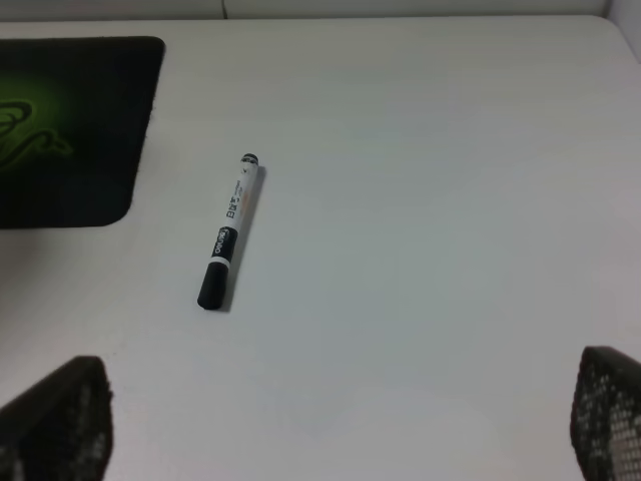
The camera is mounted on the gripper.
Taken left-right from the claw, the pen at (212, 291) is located 76 mm to the left.
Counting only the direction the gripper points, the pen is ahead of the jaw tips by 271 mm.
